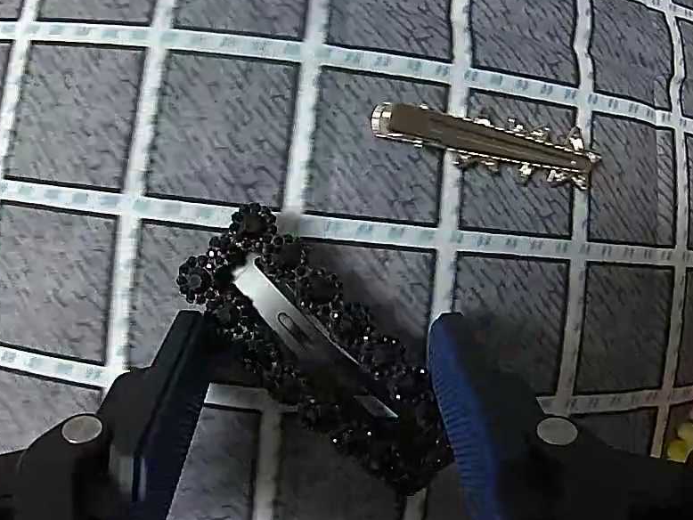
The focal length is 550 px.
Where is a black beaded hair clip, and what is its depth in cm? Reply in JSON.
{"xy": [316, 348], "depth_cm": 10.3}
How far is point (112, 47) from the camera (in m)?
0.110
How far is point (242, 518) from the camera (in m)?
0.097
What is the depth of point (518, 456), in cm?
7.0
